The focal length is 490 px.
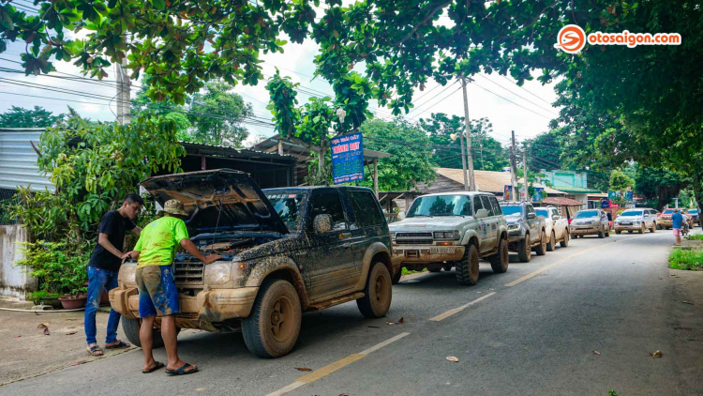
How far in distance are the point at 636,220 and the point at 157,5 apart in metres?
34.6

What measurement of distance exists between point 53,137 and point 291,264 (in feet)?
19.7

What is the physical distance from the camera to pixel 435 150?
2400 inches

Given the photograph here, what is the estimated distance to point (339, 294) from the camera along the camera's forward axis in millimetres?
6512

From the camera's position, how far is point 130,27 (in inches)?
266

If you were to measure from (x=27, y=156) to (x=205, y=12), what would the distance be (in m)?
8.65

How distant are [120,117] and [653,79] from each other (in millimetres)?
16019

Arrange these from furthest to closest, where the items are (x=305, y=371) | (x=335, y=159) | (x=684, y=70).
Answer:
(x=335, y=159) → (x=684, y=70) → (x=305, y=371)

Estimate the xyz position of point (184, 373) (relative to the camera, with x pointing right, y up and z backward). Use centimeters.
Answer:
(-170, -179, -496)

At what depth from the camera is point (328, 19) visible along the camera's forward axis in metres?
8.76

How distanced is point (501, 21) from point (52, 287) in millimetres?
9936

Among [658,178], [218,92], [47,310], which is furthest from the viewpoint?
[658,178]

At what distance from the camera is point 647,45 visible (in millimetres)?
7375

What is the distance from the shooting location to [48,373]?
5.26 m

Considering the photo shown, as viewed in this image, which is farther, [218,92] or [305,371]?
[218,92]

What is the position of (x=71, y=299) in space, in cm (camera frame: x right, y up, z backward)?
(-496, -180, -866)

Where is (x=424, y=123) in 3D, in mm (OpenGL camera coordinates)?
(8893, 9123, -59750)

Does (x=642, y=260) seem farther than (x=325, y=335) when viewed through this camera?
Yes

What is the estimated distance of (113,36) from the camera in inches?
273

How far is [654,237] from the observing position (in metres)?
28.1

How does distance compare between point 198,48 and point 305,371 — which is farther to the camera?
point 198,48

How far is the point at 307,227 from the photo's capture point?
615 centimetres

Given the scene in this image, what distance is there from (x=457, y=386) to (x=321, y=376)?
1.30 metres
